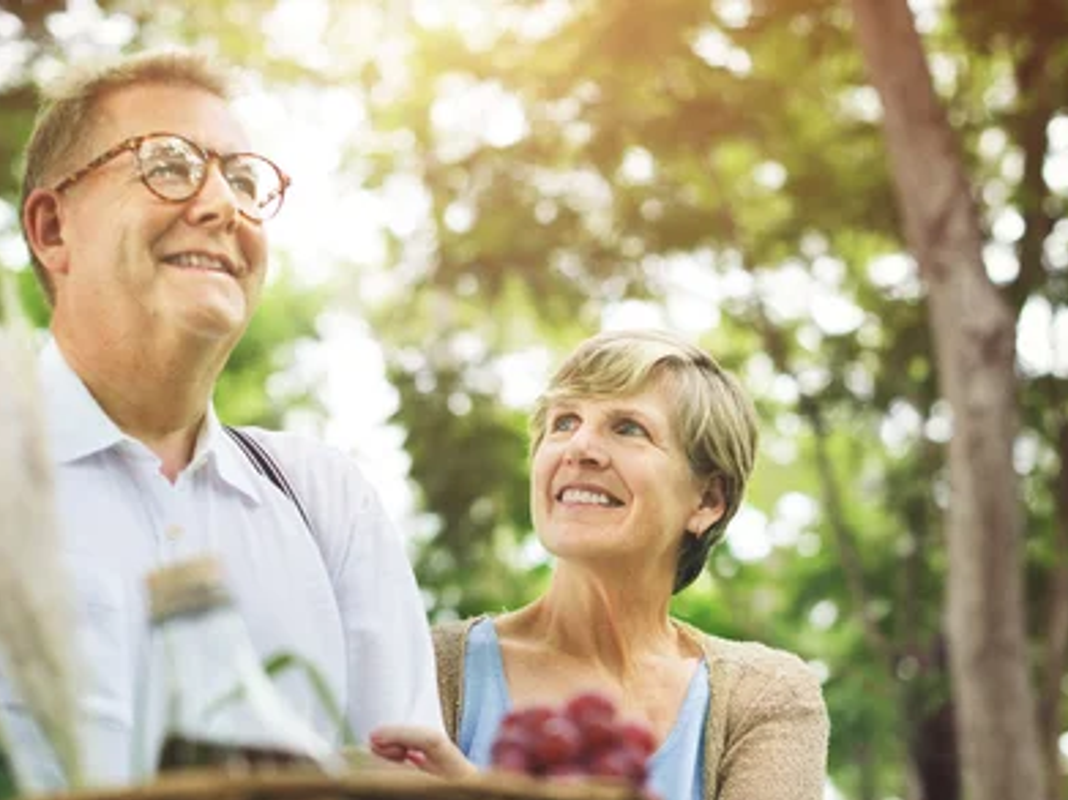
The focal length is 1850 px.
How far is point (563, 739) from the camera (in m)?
1.42
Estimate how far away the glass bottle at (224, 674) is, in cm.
145.5
